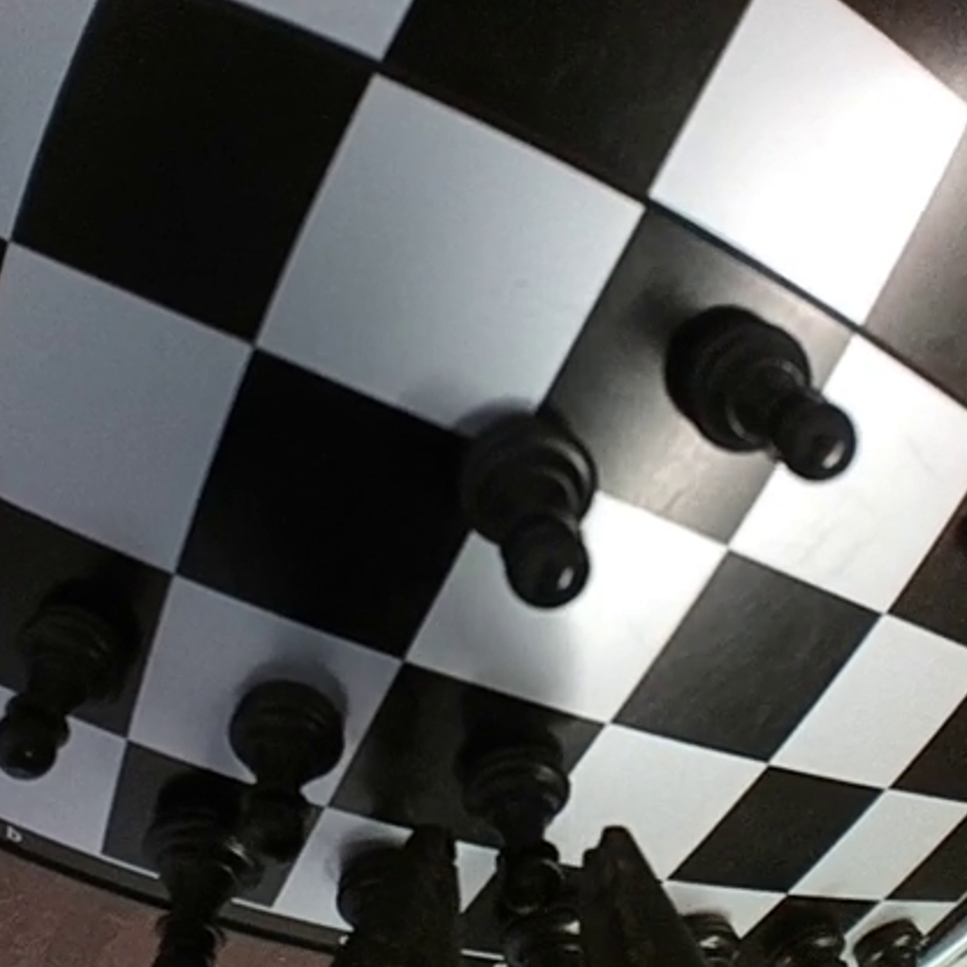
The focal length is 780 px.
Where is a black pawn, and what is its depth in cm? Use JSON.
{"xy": [736, 369], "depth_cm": 8.1}
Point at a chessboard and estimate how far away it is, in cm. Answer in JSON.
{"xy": [195, 191], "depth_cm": 7.4}
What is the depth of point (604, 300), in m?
0.08
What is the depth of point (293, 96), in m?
0.07
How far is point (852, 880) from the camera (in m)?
0.14
